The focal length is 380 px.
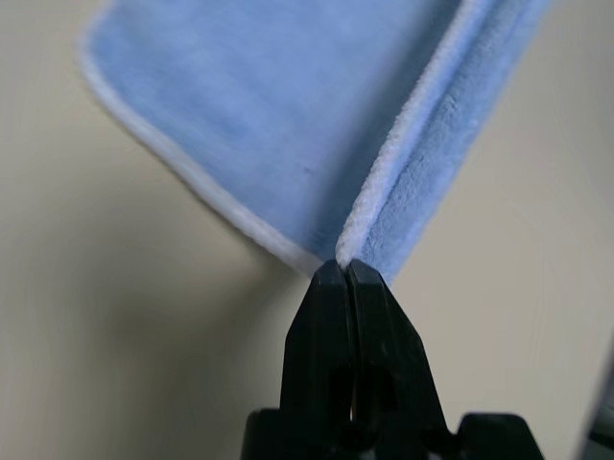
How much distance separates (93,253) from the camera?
0.562 ft

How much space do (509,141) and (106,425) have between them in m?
0.262

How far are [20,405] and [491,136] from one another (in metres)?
0.274

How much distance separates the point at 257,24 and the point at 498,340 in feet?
0.712

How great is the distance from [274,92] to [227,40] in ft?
0.123

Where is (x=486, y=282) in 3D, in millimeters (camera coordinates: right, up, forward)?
(101, -27, 212)

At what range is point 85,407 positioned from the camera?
0.525ft

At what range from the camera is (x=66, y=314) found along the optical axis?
165mm

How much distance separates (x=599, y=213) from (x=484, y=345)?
0.118m

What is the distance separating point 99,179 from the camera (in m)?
0.177

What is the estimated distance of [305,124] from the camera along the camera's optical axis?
7.85 inches

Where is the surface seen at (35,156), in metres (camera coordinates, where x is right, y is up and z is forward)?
(-0.124, 0.036, 0.174)

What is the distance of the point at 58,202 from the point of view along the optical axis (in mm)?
172

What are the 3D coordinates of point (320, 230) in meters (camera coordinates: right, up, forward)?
(0.007, 0.001, 0.181)

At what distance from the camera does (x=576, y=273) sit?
22.5cm

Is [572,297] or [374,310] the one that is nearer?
[374,310]

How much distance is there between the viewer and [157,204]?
18.1 cm

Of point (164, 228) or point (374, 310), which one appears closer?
point (374, 310)

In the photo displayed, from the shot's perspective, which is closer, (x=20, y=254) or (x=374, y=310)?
(x=374, y=310)

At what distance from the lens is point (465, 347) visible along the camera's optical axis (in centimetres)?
20.3

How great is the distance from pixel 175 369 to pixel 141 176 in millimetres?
91
